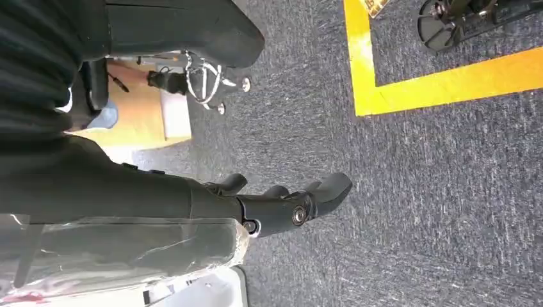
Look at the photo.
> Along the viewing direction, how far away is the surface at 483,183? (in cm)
50
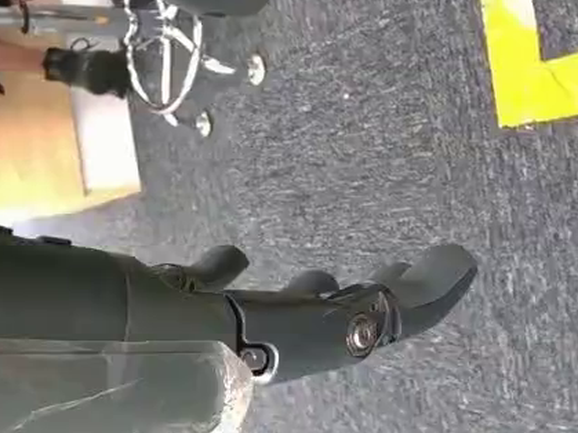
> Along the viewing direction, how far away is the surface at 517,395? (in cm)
72
